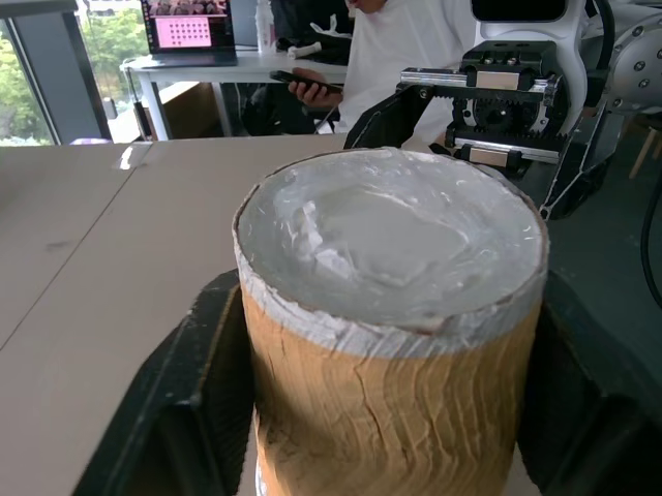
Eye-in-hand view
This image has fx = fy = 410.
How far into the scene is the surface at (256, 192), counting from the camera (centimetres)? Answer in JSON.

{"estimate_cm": 7.7}

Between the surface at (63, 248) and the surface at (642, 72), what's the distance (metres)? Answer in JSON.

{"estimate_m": 0.462}

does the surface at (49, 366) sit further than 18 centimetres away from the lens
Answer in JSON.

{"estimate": true}

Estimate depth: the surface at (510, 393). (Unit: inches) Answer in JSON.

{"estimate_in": 2.5}

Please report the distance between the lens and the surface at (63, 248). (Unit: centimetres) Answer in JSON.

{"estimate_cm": 36.9}

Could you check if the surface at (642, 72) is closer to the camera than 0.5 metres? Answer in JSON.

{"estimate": true}

